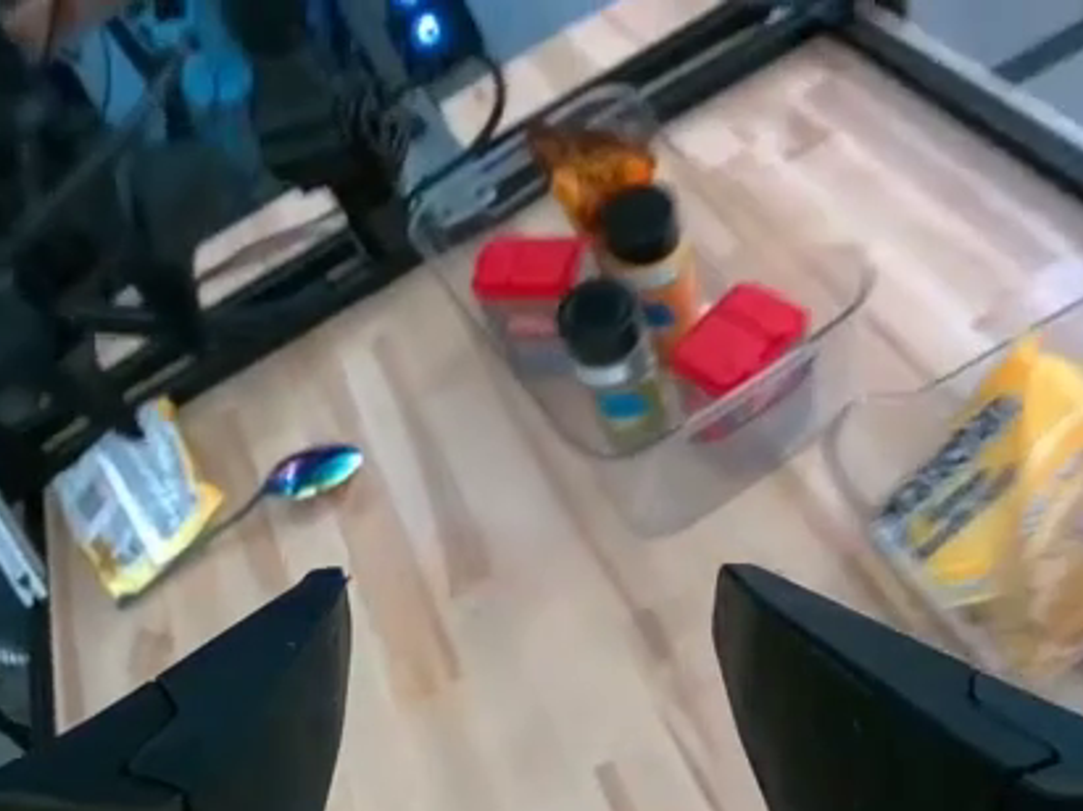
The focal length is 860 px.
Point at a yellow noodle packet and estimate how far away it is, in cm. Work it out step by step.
Location: (138, 498)
Endpoints: (74, 538), (194, 466)
Size in the image = sqrt((194 - 74)^2 + (538 - 466)^2) = 140 px
Real size: about 10.1 cm
Distance = focal length * real size / size in the image = 860 * 10.1 / 140 = 62.0 cm
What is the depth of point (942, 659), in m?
0.082
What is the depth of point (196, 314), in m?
0.459
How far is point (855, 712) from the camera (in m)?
0.083
